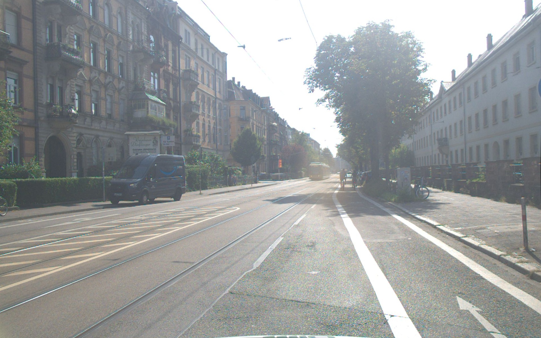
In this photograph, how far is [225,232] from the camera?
11701 millimetres

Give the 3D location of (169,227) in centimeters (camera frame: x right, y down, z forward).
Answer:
(-303, 168, 1303)

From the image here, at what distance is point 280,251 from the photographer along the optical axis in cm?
859

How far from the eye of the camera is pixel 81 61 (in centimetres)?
3423

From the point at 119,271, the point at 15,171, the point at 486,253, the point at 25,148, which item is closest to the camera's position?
the point at 119,271

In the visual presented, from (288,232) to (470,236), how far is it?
163 inches

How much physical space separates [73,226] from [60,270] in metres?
7.13

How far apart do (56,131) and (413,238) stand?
91.0 ft

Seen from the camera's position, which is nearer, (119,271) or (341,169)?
(119,271)

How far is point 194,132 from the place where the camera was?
183 feet

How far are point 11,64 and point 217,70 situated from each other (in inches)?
1705

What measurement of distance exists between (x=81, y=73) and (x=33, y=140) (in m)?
7.29

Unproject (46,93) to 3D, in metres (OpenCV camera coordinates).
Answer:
(-15.11, -4.58, 30.09)

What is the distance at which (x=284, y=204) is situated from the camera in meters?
20.8

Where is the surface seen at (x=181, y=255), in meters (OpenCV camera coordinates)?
(-1.75, 1.59, 8.47)

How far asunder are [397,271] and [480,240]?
3747 millimetres

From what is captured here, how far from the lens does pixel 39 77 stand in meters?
29.4

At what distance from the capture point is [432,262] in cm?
766

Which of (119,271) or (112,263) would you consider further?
(112,263)

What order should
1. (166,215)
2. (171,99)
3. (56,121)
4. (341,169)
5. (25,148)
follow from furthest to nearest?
(171,99) > (341,169) > (56,121) > (25,148) > (166,215)

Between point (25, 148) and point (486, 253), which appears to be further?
point (25, 148)

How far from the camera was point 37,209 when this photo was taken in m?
20.5

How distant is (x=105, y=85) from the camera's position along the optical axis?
123 feet
